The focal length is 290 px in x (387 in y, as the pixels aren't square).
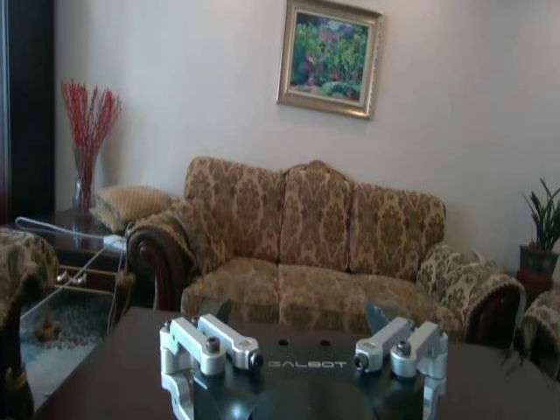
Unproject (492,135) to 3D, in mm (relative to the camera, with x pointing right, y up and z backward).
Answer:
(1846, 525, -2502)

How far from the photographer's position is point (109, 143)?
7.705ft

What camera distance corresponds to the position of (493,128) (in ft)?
8.189

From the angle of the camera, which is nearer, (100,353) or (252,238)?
(100,353)

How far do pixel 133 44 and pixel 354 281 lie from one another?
2.226 metres

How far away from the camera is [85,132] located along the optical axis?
2.172 m

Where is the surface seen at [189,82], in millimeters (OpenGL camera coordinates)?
(-776, 813, -2344)

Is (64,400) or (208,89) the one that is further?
(208,89)

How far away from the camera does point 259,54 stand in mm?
2351

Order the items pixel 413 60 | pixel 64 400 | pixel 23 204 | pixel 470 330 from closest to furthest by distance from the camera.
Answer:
1. pixel 64 400
2. pixel 470 330
3. pixel 23 204
4. pixel 413 60

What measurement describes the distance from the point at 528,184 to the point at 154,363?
3145 millimetres

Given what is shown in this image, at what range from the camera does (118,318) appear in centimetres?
166.7

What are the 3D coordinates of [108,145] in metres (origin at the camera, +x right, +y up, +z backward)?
(-1.447, 0.426, -2.350)

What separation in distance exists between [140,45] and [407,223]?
2.381 m

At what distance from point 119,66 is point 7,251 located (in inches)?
64.62

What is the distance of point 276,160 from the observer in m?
2.443

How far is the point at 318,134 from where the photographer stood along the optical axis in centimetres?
244.8

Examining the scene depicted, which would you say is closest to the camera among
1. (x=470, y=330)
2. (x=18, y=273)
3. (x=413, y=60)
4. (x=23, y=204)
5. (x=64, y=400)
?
(x=64, y=400)

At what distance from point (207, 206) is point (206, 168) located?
232 mm

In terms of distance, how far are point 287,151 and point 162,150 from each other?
1049mm

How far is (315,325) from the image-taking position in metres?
1.572

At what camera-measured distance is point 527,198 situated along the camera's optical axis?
256.3cm

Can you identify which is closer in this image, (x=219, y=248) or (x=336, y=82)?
(x=219, y=248)
